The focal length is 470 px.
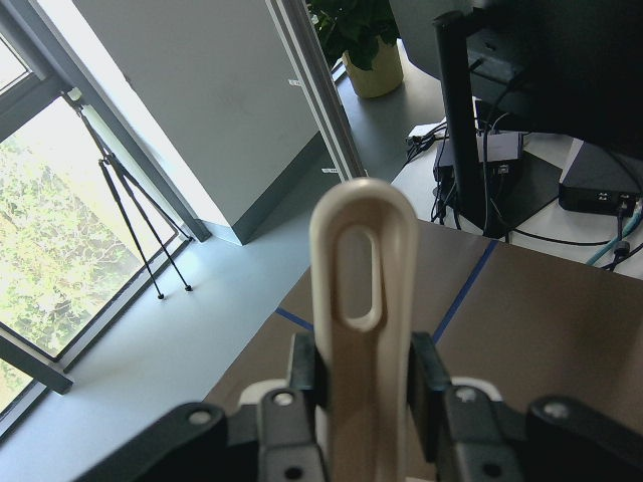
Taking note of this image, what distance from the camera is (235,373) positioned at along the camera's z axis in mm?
658

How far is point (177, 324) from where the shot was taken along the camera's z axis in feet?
6.30

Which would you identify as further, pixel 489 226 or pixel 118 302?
pixel 118 302

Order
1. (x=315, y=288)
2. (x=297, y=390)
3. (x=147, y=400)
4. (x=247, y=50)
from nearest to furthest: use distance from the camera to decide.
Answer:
(x=297, y=390) → (x=315, y=288) → (x=147, y=400) → (x=247, y=50)

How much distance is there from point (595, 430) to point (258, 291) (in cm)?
183.1

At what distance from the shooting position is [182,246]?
224.9 centimetres

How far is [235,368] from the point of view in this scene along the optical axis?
66.4 cm

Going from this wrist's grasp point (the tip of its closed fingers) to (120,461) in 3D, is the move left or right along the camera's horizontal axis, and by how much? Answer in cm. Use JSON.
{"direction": "left", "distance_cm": 5.1}

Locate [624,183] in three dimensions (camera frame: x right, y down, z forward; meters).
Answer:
(0.421, -0.081, 0.667)

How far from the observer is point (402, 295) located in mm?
135

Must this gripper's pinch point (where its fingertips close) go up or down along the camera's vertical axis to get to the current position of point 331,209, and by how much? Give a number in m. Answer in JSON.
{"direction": "up", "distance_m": 0.047}

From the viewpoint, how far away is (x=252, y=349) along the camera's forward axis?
67.4cm

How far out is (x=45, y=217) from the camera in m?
1.83

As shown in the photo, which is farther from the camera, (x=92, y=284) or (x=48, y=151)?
(x=92, y=284)

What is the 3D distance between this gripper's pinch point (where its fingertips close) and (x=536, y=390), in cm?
42.8

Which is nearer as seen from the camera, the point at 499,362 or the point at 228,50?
the point at 499,362

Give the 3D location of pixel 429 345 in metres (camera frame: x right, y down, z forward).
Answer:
(0.030, 0.032, 0.142)

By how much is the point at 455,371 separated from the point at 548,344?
0.355 ft

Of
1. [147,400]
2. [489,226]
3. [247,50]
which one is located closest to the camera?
[489,226]

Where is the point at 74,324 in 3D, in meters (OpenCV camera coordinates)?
(-1.102, 0.369, 2.030)

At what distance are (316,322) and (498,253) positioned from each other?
55.3 centimetres

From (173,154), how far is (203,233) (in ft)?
1.76

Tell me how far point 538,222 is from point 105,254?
6.071ft

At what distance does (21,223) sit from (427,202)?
1634 millimetres

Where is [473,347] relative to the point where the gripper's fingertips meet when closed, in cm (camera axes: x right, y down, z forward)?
(16.2, 9.2, 40.6)

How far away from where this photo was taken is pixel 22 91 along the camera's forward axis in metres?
1.62

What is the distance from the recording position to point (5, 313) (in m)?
1.82
